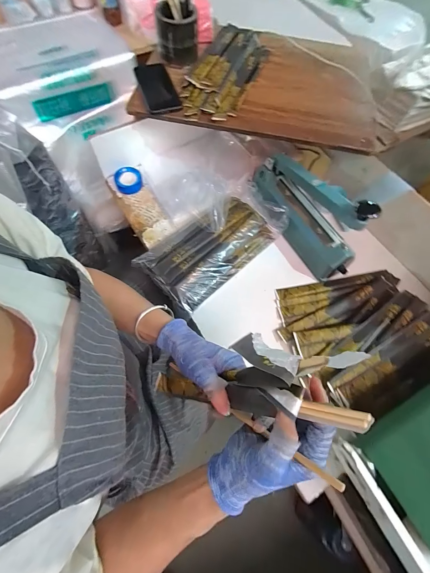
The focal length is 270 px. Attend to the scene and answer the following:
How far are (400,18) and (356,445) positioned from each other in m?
2.103

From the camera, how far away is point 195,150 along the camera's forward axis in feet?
2.492

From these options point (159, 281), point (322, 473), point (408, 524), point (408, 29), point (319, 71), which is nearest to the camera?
point (322, 473)

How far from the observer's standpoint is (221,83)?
0.613 metres

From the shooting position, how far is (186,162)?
2.454ft

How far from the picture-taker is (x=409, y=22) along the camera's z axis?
1.436 m

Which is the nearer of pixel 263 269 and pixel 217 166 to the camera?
pixel 263 269

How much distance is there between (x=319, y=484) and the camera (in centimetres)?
46.4

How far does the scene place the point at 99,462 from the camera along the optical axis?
0.220 m

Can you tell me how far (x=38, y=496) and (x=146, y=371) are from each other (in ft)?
1.198

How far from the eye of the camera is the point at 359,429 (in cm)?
20.9

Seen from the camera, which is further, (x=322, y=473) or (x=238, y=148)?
(x=238, y=148)

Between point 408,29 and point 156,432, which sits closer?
point 156,432

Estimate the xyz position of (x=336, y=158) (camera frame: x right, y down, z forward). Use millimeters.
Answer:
(292, -309, 655)

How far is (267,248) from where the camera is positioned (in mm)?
628

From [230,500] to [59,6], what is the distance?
67.63 inches

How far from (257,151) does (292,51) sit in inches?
9.86

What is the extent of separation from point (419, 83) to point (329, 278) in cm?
123.2

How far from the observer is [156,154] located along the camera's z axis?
727mm

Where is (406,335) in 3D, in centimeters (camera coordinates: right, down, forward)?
(36.1, 9.2, 51.2)

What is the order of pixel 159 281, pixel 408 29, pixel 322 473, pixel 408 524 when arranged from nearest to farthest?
1. pixel 322 473
2. pixel 408 524
3. pixel 159 281
4. pixel 408 29

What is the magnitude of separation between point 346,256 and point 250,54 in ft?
1.759

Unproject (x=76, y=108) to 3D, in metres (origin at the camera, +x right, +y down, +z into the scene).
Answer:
(-0.520, -0.669, 1.024)
